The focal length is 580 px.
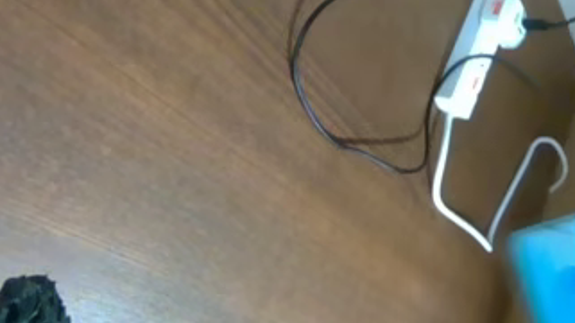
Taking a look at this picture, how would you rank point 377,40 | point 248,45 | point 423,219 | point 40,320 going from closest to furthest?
point 40,320 < point 248,45 < point 377,40 < point 423,219

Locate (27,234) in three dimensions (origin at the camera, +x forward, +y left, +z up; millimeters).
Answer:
(361, 151, -41)

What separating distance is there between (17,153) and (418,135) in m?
0.428

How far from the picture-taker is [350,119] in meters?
0.555

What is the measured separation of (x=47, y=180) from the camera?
1.183 feet

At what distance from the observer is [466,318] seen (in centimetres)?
86.2

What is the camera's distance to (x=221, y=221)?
468mm

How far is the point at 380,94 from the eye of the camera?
0.579 meters

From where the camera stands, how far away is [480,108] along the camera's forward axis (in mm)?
747

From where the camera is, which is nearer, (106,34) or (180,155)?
(106,34)

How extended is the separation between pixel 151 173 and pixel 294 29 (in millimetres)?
164

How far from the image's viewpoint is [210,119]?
434mm

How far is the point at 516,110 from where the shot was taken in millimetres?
838

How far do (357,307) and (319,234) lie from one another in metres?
0.125

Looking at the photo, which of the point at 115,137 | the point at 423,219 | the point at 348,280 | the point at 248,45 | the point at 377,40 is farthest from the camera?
the point at 423,219

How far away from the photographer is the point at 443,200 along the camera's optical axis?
0.725 meters

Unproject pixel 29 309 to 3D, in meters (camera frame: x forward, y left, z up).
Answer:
(0.093, 0.038, -0.022)

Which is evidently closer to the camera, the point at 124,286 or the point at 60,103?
the point at 60,103

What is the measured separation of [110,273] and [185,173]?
3.24 inches

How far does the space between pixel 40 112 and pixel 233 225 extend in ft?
0.600

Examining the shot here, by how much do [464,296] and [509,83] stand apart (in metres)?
0.313

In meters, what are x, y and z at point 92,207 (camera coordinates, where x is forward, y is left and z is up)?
(0.386, 0.122, -0.028)
